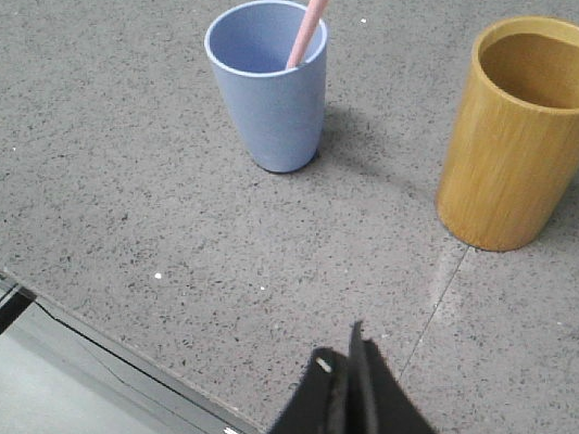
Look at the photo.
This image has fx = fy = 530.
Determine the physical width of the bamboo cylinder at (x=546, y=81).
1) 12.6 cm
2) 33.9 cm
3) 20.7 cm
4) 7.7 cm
4) 7.7 cm
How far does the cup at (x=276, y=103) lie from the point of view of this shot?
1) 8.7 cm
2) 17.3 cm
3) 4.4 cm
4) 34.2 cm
4) 34.2 cm
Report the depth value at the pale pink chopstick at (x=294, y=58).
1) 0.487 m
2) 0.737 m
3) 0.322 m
3) 0.322 m
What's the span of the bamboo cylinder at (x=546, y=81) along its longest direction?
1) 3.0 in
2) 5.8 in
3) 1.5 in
2) 5.8 in
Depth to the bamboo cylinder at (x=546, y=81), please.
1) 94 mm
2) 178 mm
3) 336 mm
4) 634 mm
3) 336 mm
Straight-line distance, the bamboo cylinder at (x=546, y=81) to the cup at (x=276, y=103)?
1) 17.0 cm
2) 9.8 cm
1) 17.0 cm
